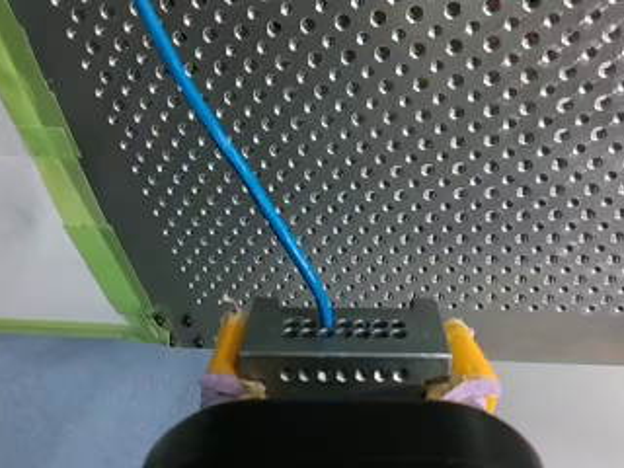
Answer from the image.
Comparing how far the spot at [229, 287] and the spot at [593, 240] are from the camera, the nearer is the spot at [593, 240].
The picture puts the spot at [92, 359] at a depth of 71.9 cm.
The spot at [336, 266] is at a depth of 45.7 cm.
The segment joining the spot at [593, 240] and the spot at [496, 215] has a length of 6.7 cm.
